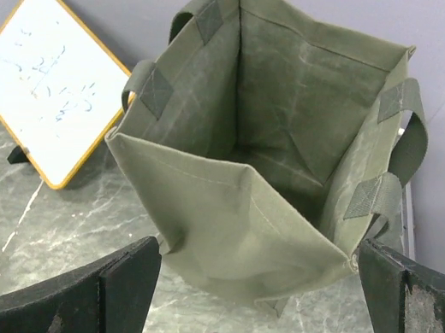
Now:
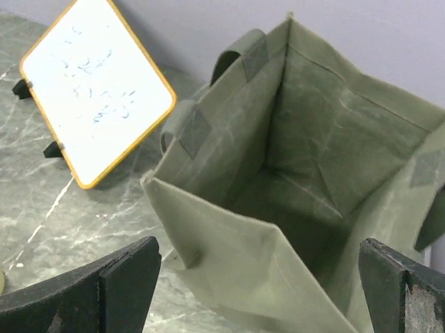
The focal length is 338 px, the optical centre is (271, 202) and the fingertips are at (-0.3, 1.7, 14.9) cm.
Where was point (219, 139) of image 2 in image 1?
[183, 102]
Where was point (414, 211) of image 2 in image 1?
[384, 140]
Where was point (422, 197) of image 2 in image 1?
[390, 126]
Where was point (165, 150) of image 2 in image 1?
[126, 107]
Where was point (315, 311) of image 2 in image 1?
[299, 244]
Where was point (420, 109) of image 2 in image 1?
[377, 49]
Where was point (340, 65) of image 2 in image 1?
[293, 18]
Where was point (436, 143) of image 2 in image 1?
[396, 78]
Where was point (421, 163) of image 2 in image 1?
[385, 100]
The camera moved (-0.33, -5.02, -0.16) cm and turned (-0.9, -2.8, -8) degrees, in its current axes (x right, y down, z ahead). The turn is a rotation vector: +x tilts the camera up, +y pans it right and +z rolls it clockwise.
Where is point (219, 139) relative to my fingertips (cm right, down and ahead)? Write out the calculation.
Same point in image 1: (183, 102)
Lens distortion: small
With the camera's turn undone = (183, 102) rotated by (0.9, 2.8, 8) degrees = (215, 87)
Shift in y = 87 - 139 = -52 px
Pixels from centre = 87 - 202 = -115 px
Depth = (focal length × move down - pixels from centre × move ahead) / shift = (338 × (-5.02) - (-115) × (-0.16)) / (-52) = (-1696.76 - 18.4) / (-52) = -1715.16 / (-52) = 33.0 cm
Right of the camera = (x - centre x) × depth / focal length = (219 - 271) × 33.0 / 338 = -5.1 cm
Down from the camera = (y - centre y) × depth / focal length = (139 - 202) × 33.0 / 338 = -6.2 cm
From the fingertips = (right, down, depth) - fingertips = (-5.1, -6.2, 33.0) - (-0.3, 1.7, 14.9) = (-4.8, -7.9, 18.1) cm
Between the fingers? no
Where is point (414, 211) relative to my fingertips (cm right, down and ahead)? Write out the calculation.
Same point in image 1: (384, 140)
Lens distortion: small
With the camera's turn undone = (384, 140) rotated by (0.9, 2.8, 8) degrees = (411, 151)
Shift in y = 151 - 211 = -60 px
Pixels from centre = 151 - 202 = -51 px
Depth = (focal length × move down - pixels from centre × move ahead) / shift = (338 × (-5.02) - (-51) × (-0.16)) / (-60) = (-1696.76 - 8.16) / (-60) = -1704.92 / (-60) = 28.4 cm
Right of the camera = (x - centre x) × depth / focal length = (414 - 271) × 28.4 / 338 = 12.0 cm
Down from the camera = (y - centre y) × depth / focal length = (211 - 202) × 28.4 / 338 = 0.8 cm
From the fingertips = (right, down, depth) - fingertips = (12.0, 0.8, 28.4) - (-0.3, 1.7, 14.9) = (12.3, -0.9, 13.5) cm
Between the fingers? no
